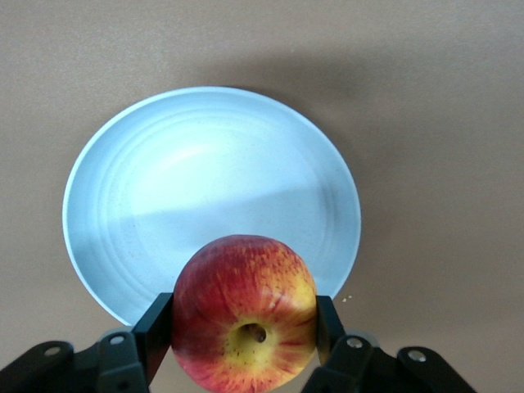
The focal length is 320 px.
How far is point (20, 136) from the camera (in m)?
0.21
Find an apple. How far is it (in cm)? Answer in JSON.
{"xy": [244, 311], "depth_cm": 13.0}
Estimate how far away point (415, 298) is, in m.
0.28
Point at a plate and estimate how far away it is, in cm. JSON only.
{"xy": [164, 187], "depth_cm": 22.5}
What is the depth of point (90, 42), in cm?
19.3
